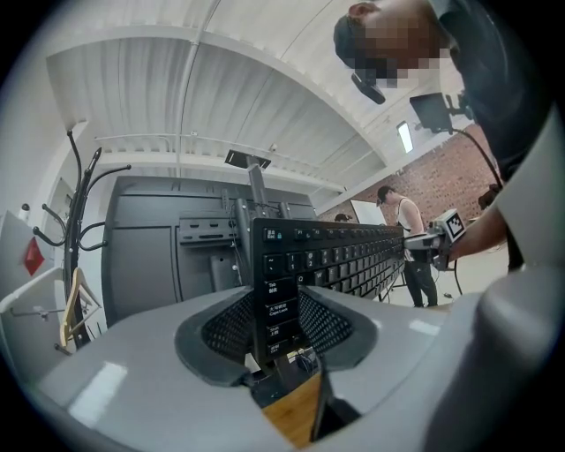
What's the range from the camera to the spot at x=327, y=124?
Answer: Approx. 1.694 m
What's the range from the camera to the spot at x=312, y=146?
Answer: Approx. 2.122 m
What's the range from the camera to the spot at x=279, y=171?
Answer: Approx. 2.461 m
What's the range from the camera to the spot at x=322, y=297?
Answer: Approx. 0.078 m
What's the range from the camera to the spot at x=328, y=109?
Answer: Approx. 1.442 m
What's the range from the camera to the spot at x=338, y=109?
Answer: Approx. 1.227 m
